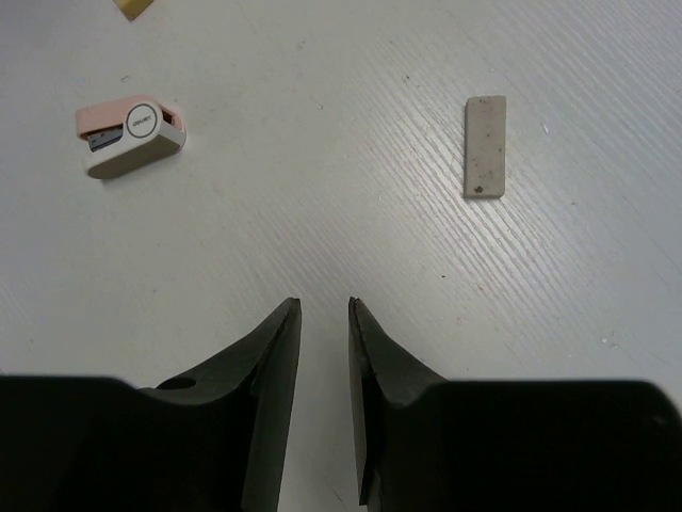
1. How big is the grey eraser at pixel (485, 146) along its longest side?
roughly 2 in
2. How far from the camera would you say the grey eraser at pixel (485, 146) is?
roughly 9 in
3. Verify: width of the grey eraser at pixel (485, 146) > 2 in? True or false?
false
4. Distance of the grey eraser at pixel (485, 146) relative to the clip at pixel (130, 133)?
roughly 8 in
